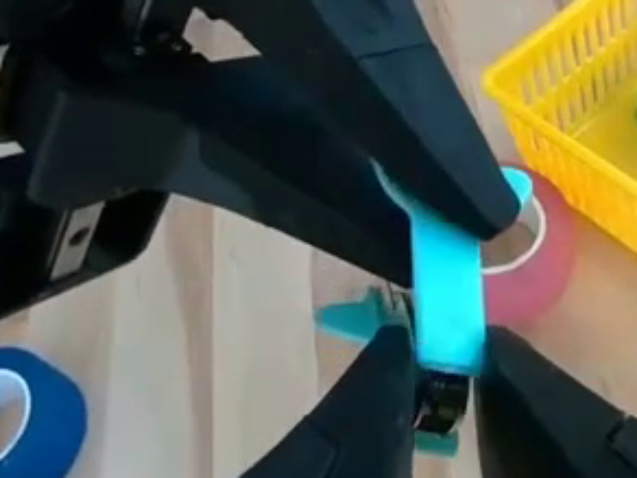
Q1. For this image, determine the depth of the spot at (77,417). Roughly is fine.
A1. ~0.29 meters

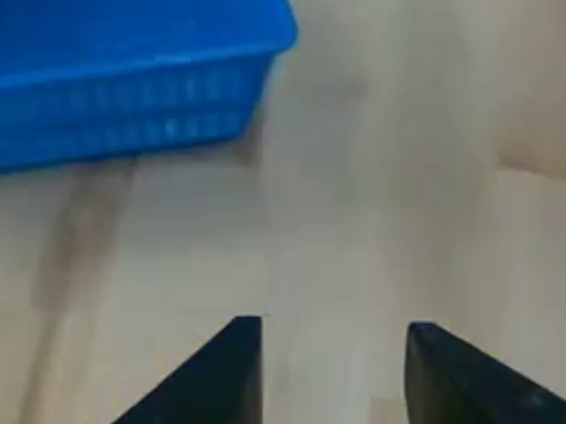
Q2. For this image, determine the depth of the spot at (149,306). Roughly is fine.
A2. ~0.26 meters

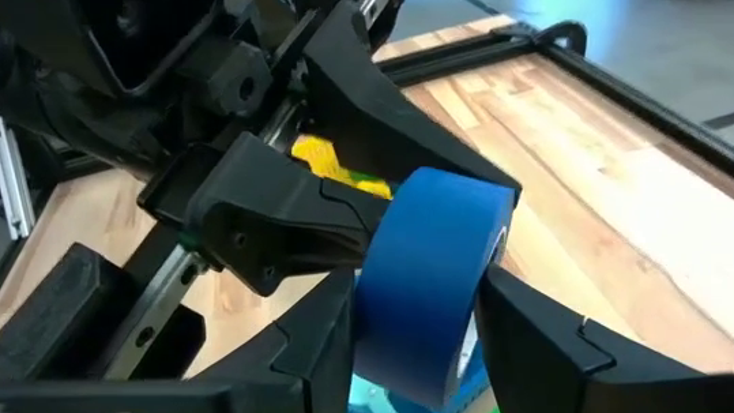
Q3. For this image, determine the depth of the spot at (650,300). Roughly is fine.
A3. ~0.32 meters

